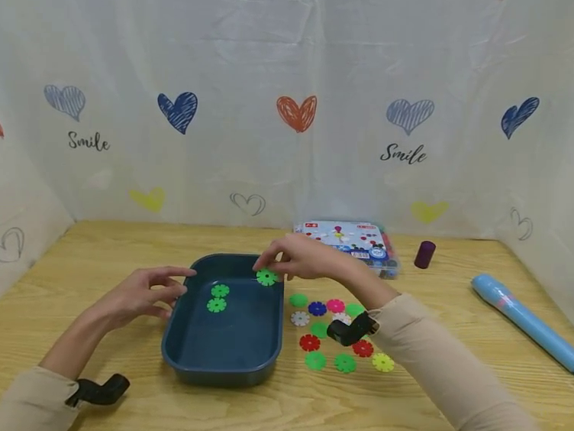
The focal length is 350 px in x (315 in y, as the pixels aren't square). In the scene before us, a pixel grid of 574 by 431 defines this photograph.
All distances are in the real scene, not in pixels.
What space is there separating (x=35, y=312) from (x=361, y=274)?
53.6 cm

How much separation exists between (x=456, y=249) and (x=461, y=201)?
0.133 meters

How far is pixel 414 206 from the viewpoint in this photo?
2.541 feet

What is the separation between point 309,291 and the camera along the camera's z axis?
0.665 metres

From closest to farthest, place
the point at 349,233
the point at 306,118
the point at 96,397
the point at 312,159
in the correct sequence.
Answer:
the point at 96,397 → the point at 306,118 → the point at 312,159 → the point at 349,233

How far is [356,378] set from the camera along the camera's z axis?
1.705ft

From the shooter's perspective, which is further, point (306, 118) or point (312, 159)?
point (312, 159)

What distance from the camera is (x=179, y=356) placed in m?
0.522

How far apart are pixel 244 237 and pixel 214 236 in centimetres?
6.9

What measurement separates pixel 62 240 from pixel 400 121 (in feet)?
2.415

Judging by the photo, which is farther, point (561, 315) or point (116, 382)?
point (561, 315)

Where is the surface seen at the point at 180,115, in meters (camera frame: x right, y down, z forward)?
(-0.186, -0.194, 0.614)

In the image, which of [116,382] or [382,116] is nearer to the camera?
[116,382]

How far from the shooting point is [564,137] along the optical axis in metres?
0.621

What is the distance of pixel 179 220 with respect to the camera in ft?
2.728

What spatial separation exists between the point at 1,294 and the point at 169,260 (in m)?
0.285

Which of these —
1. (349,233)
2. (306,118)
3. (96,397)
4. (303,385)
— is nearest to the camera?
(96,397)

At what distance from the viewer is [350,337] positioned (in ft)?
1.479

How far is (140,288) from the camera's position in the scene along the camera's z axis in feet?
1.663

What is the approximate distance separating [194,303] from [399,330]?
36.6 cm

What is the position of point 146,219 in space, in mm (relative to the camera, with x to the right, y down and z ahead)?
(-328, 10, 830)

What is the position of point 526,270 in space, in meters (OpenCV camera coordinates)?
(0.504, 0.128, 0.748)

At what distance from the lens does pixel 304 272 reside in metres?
0.479
